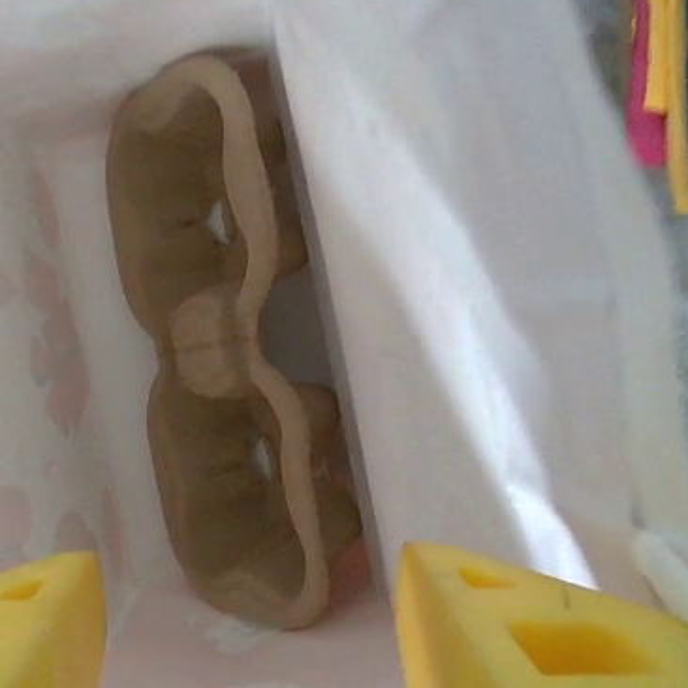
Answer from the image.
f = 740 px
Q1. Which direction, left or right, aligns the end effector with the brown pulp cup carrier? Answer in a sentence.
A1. The brown pulp cup carrier is positioned to the gripper's left.

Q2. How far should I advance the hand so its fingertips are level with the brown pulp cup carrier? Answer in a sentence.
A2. In the pointing direction, the distance still to close between the jaws and the brown pulp cup carrier is 24.7 cm.

